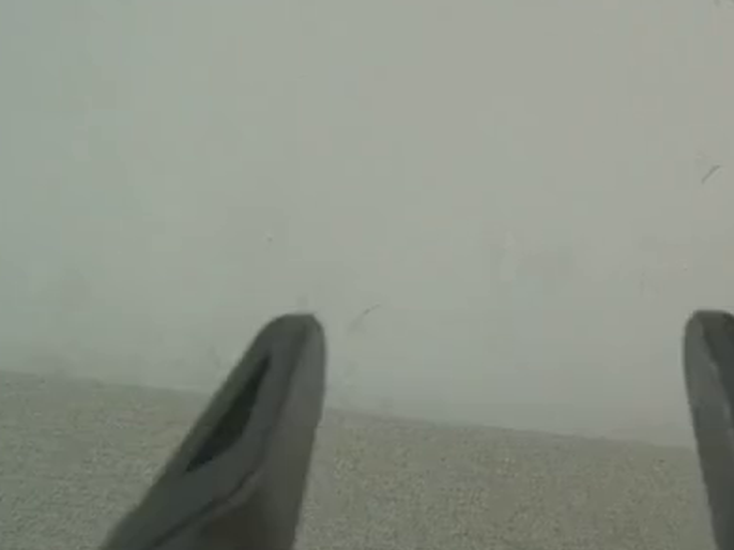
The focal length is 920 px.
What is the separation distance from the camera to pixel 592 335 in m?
0.583

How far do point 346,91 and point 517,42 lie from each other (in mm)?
103

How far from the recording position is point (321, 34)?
52.8cm

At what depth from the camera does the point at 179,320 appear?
0.619m

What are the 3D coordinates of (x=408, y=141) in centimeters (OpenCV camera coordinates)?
(2.4, -7.9, 54.7)

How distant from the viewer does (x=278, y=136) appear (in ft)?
1.831

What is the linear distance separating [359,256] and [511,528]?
239 millimetres

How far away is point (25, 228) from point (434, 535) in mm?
353

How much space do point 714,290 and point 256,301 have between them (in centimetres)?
28.8

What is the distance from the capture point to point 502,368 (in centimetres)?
60.2

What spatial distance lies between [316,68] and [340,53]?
0.66 inches

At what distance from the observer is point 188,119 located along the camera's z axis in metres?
0.561

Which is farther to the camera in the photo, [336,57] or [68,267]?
[68,267]

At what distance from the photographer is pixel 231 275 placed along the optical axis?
0.601m

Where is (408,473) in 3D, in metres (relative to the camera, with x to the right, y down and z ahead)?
(0.019, 0.088, 0.422)

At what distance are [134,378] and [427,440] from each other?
0.260 meters

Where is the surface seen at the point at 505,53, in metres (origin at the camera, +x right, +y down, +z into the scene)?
(0.078, -0.126, 0.516)

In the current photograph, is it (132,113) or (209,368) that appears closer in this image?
(132,113)

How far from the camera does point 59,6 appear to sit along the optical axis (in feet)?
1.784

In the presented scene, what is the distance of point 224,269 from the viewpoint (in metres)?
0.600
